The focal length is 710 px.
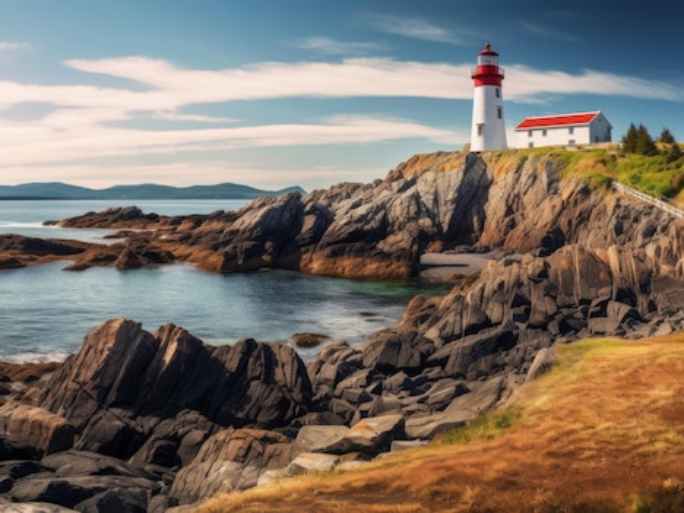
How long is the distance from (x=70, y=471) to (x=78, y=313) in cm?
3798

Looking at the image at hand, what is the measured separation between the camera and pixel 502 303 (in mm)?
42184

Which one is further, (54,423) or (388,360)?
(388,360)

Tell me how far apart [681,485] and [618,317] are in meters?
27.5

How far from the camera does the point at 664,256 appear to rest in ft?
155

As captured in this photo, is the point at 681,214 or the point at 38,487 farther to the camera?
the point at 681,214

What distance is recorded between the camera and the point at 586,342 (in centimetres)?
2837

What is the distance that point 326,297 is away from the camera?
2520 inches

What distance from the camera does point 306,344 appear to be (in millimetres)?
45382

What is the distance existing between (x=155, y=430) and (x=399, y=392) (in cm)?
1060

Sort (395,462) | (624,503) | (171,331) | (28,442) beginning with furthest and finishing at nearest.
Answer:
(171,331) → (28,442) → (395,462) → (624,503)

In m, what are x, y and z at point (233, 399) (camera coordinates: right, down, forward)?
(-4.40, 5.79, 28.59)

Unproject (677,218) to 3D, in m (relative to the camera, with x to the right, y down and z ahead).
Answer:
(27.32, -3.10, 60.08)

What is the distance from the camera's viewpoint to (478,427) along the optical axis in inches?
786

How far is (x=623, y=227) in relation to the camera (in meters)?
73.4

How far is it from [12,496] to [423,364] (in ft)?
71.5

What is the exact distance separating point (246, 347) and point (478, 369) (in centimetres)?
1136

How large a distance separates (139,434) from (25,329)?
1130 inches

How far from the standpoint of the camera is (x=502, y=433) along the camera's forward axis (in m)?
19.3

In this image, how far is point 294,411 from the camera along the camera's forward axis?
28187 millimetres

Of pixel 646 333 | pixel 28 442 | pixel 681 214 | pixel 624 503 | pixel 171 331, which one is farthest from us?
pixel 681 214

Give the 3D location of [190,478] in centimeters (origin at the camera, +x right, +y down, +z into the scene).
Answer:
(-440, 646, 2050)
